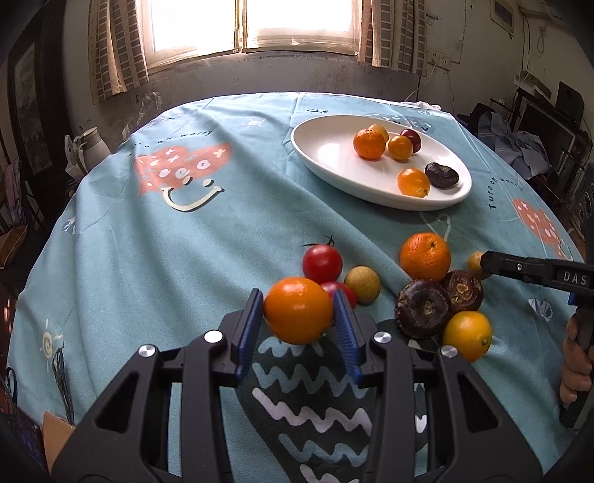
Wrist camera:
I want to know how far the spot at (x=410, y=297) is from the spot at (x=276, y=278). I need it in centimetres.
Measured point to point, the spot at (x=410, y=297) and the spot at (x=276, y=278) are 10.0 centimetres apart.

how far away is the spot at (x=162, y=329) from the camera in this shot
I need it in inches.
The depth of the spot at (x=162, y=329) is 5.3 inches.

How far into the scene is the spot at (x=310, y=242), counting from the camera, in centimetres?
The depth of the spot at (x=310, y=242) is 19.7 centimetres.

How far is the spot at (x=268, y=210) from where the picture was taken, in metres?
The camera is separated from the spot at (x=268, y=210) by 0.220 metres.

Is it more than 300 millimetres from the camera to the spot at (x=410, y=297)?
No.

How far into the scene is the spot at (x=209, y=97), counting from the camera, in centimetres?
The depth of the spot at (x=209, y=97) is 90.7 centimetres.

